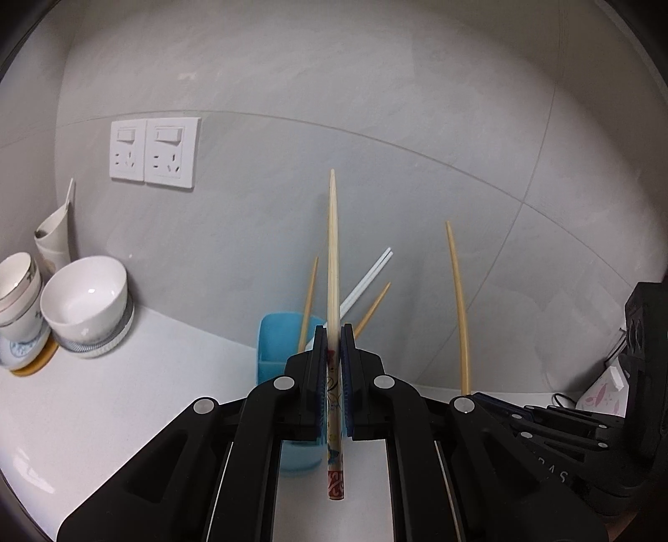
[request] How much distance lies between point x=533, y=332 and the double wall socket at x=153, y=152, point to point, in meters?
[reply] 0.647 meters
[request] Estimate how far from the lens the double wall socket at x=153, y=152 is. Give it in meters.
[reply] 0.237 meters
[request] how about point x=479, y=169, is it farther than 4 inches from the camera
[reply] yes
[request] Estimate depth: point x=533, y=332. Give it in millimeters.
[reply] 348 millimeters
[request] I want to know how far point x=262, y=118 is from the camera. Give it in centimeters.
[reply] 22.1 centimeters
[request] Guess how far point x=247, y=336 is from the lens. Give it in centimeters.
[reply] 39.3 centimeters
